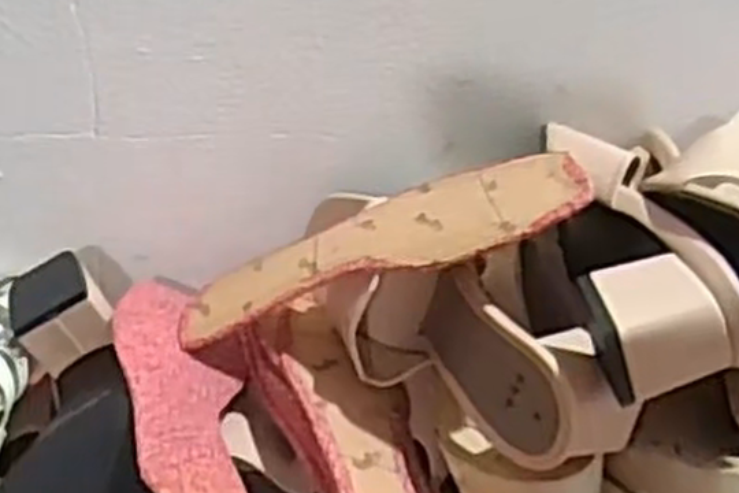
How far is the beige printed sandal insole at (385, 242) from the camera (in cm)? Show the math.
Opposite edges: (184, 314), (589, 180)
Actual span ≈ 23.3 cm
Span in pixels = √((589 - 184)² + (314 - 180)²) = 427 px
Focal length ≈ 1080 px
Distance from the camera = focal length × actual span / span in pixels = 1080 × 23.3 / 427 = 58.9 cm
